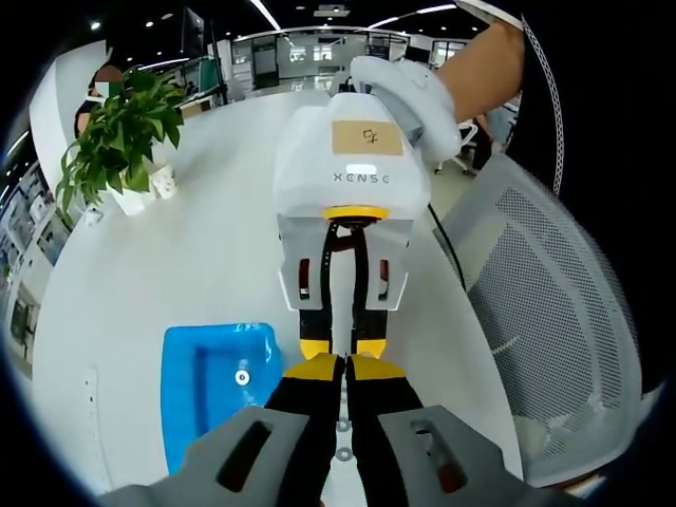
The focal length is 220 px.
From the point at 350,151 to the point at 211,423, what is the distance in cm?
25.9

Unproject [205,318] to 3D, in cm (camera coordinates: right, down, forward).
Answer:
(-16.9, 7.9, 22.8)

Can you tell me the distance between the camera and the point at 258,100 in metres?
1.059

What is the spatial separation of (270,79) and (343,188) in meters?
5.910

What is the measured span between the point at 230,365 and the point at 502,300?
0.338m

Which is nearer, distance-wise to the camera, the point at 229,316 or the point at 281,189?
the point at 281,189

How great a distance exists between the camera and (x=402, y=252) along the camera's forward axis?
0.144 m

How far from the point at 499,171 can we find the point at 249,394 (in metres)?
0.393

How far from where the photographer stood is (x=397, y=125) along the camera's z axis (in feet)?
0.251

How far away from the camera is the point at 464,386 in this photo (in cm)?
18.2

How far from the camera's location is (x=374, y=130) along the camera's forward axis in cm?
7.3

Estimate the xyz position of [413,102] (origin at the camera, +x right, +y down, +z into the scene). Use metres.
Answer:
(0.028, -0.061, 0.072)

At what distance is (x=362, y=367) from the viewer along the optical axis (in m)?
0.094

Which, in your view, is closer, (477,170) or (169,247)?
(169,247)

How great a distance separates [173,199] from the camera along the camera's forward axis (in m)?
0.391

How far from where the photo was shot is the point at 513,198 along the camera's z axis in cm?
22.4

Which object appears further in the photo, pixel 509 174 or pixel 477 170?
pixel 477 170

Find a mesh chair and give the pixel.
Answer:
[549, 318]
